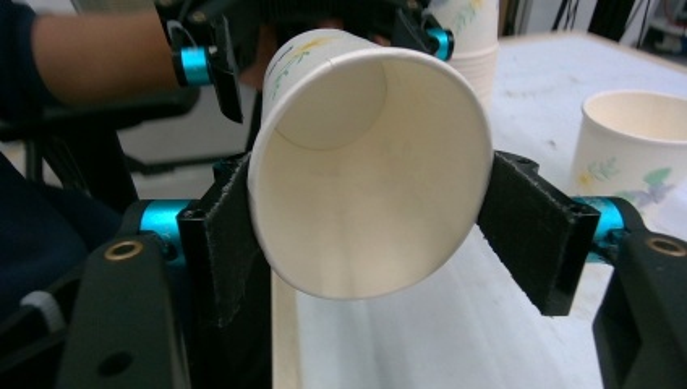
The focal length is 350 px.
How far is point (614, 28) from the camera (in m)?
1.192
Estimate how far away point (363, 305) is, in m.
0.219
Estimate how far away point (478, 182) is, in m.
0.101
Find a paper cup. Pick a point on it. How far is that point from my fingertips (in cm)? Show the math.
Where the fingertips would meet: at (370, 221), depth: about 11.2 cm
Paper cup: at (370, 159), depth: about 14.6 cm
Ahead = object depth - fingertip depth = 14.6 - 11.2 = 3.4 cm
Right of the fingertips: about 0.3 cm
Down from the fingertips: about -2.3 cm
Straight-line distance = sqrt(ahead^2 + right^2 + down^2) = sqrt(3.4^2 + 0.3^2 + (-2.3)^2) = 4.1 cm
